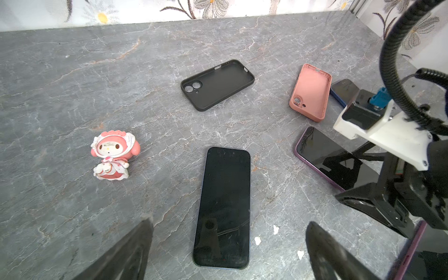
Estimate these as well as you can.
For an observer way out past the dark phone at column 223, row 228 and the blue-edged black phone at column 344, row 89, facing the camera, which would be the foreground object, the dark phone at column 223, row 228 or the blue-edged black phone at column 344, row 89?
the blue-edged black phone
With equal real widths, which would appear narrower in the image: the blue-edged black phone at column 344, row 89 or the dark phone at column 223, row 228?
the blue-edged black phone
If the blue-edged black phone at column 344, row 89 and the dark phone at column 223, row 228 were packed into a tray keeping their left-to-right order from the photo, which end would the dark phone at column 223, row 228 go in, right or left?
left
Which direction word would mislead someone about where the blue-edged black phone at column 344, row 89 is relative to the dark phone at column 223, row 228, left or right?
left
If you stood behind the camera looking the way it points, which hand would be on the side of the pink case at column 308, row 100: left or right?
right
